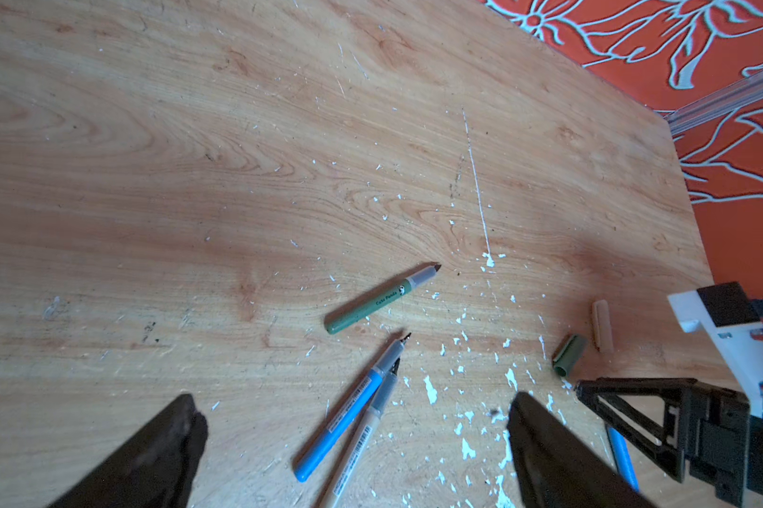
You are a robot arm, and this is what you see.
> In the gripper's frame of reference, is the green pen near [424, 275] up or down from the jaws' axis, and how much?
7.4 centimeters down
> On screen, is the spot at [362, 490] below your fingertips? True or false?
True
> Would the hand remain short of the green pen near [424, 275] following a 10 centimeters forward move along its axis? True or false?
True
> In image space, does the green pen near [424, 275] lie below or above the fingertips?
Above
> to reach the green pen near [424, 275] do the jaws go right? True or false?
True
